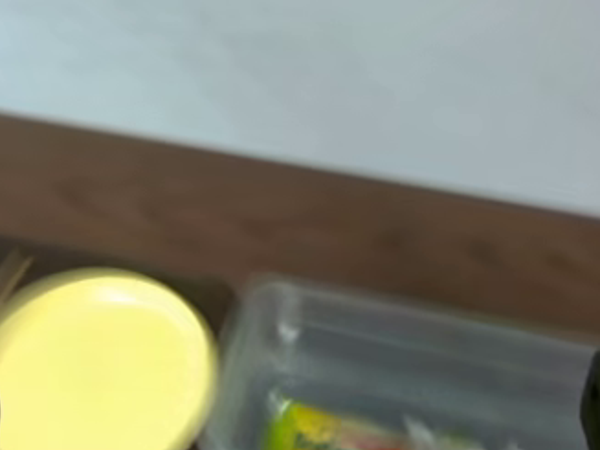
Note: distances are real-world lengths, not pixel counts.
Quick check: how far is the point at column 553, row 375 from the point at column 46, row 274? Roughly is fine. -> Somewhere around 42 centimetres.
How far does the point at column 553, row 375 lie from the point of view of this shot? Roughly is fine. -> 42 centimetres from the camera.
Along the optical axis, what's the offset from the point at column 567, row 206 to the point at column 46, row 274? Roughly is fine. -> That's about -12 centimetres.
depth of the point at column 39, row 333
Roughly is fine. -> Maybe 48 centimetres.
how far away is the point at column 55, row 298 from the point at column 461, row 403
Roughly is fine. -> Estimated: 34 centimetres.
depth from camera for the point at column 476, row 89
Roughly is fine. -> That's 57 centimetres.
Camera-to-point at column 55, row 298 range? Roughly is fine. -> I'd estimate 49 centimetres.
